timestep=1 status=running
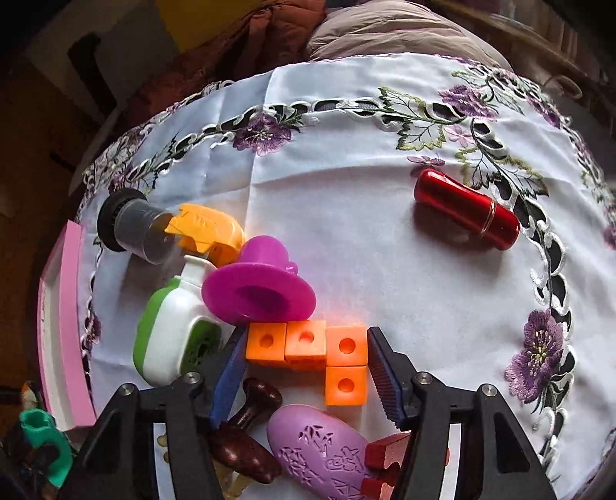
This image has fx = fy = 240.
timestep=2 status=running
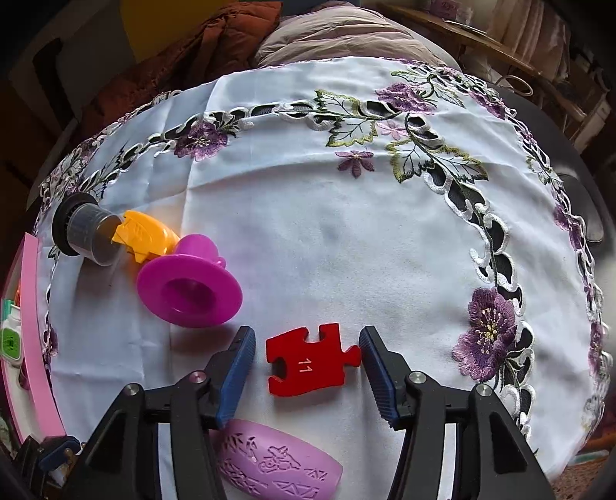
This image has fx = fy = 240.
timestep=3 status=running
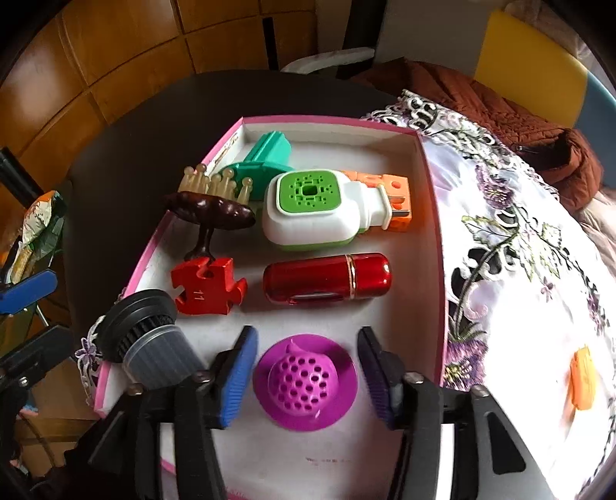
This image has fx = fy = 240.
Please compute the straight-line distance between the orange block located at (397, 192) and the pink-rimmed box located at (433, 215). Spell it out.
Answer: three centimetres
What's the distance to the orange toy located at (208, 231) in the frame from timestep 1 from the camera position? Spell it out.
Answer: fourteen centimetres
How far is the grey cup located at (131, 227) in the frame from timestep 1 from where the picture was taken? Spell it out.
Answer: fourteen centimetres
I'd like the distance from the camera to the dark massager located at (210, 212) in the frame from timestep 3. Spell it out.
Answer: twelve centimetres
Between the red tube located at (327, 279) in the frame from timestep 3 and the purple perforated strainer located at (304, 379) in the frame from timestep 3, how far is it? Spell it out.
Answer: six centimetres
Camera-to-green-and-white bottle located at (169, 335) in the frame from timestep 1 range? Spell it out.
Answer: ten centimetres
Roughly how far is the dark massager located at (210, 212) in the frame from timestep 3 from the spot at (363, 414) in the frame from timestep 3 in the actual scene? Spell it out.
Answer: fourteen centimetres
